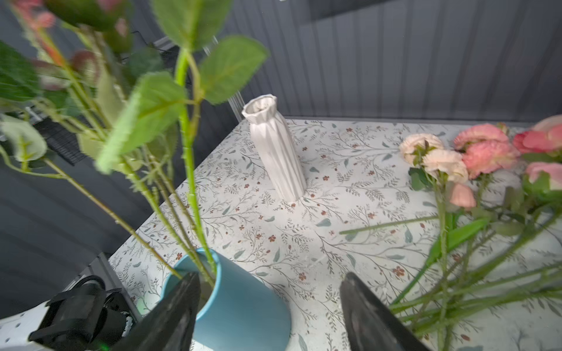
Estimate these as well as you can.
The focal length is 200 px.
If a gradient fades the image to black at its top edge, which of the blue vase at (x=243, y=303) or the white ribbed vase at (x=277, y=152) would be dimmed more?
The white ribbed vase.

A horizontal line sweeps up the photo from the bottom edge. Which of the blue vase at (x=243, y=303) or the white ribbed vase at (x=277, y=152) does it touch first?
The blue vase.

